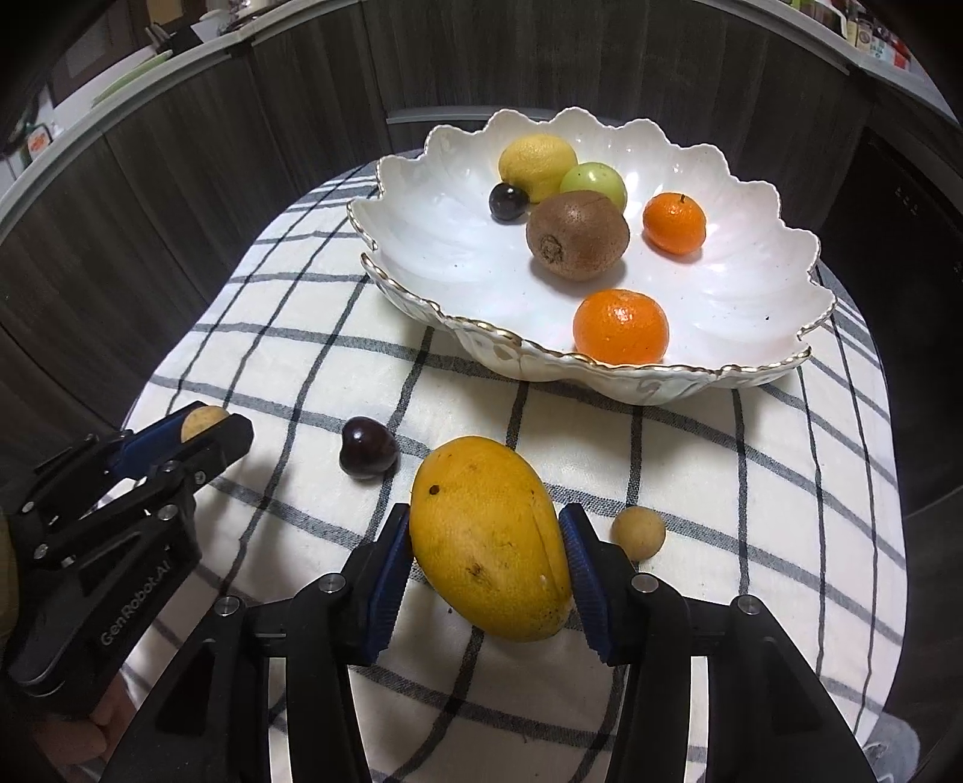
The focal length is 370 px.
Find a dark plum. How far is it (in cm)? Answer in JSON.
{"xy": [369, 449], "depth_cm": 15.3}
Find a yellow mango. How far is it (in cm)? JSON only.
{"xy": [491, 539], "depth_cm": 9.1}
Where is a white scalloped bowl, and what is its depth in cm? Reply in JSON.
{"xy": [422, 241], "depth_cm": 21.3}
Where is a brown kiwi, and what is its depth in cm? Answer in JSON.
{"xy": [578, 235], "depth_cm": 17.4}
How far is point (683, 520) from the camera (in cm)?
14.8
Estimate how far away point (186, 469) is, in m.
0.096
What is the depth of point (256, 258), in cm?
26.9
